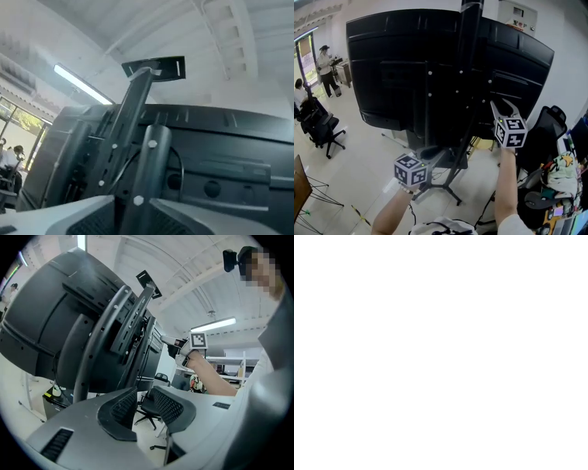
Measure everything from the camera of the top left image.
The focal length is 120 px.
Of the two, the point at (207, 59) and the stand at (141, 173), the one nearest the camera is the stand at (141, 173).
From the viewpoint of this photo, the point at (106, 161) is 0.8 feet away.
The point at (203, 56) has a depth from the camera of 4.8 feet.
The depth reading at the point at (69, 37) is 4.9 feet.
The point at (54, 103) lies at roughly 10.8 feet from the camera.
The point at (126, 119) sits 1.0 feet from the camera.
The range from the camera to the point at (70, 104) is 10.2 feet.
